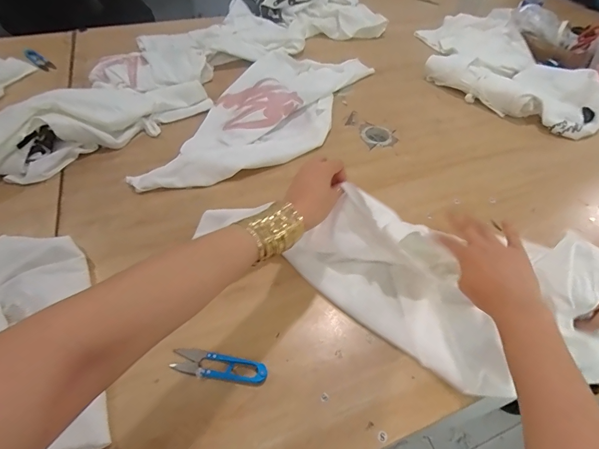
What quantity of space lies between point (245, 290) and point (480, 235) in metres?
0.320

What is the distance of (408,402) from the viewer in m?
0.411

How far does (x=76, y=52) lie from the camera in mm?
914

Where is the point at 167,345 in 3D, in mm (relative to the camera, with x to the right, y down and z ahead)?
(-165, 152, 455)

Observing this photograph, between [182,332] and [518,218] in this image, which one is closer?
[182,332]

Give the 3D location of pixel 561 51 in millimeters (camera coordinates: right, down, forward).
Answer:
(712, -471, 880)

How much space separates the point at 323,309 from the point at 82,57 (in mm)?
915

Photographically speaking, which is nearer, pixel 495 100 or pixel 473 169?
pixel 473 169

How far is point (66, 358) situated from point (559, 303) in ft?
1.624

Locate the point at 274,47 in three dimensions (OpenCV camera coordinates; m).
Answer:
(-0.062, -0.462, 0.888)

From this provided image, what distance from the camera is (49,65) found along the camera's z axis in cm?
88.5

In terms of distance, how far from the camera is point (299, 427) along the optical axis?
0.399 m

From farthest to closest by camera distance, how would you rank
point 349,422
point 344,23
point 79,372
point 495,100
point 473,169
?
point 344,23 → point 495,100 → point 473,169 → point 349,422 → point 79,372

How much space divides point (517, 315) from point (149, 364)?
41.5 cm

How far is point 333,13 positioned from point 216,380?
998 millimetres

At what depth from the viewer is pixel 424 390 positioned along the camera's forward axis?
16.39 inches

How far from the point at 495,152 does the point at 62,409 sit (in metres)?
0.771

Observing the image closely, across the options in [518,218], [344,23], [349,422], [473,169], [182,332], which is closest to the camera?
[349,422]

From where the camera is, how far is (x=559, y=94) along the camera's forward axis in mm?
755

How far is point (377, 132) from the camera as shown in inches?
28.59

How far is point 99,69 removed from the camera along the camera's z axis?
0.773 meters

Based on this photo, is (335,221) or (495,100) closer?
(335,221)

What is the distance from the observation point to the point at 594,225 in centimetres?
57.7
